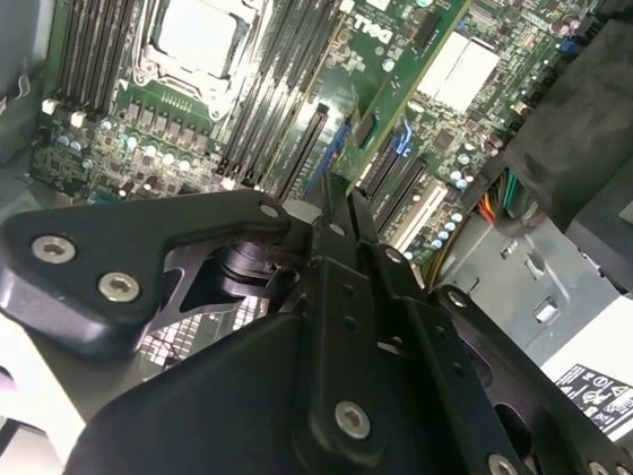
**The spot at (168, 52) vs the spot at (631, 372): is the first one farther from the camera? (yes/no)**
yes

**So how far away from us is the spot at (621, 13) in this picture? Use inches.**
10.1 in

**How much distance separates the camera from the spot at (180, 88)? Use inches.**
11.9 in

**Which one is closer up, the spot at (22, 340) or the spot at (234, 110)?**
the spot at (22, 340)

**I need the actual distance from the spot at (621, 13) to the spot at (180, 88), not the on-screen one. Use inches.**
10.8 in

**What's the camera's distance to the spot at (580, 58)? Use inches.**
10.3 in

